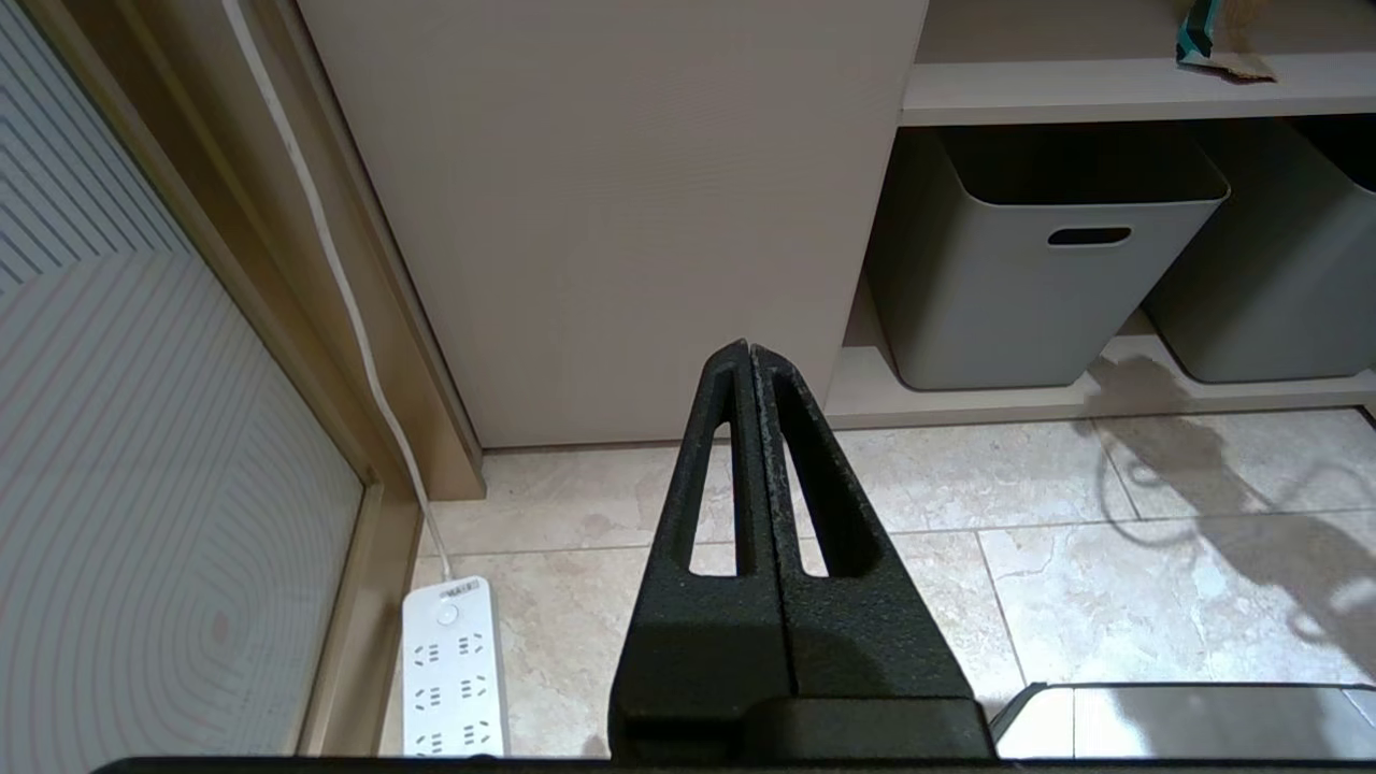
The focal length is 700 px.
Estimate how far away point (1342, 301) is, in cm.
73.7
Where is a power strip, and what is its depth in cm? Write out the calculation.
Pixel: (452, 648)
Edge pixels: (404, 667), (499, 665)
Span in pixels = √((499 − 404)² + (667 − 665)²) = 95 px
Physical span ≈ 9.4 cm
Distance = focal length × physical span ÷ span in pixels = 700 × 9.4 ÷ 95 = 69.3 cm
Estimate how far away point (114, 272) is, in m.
0.38
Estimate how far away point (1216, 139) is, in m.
0.79
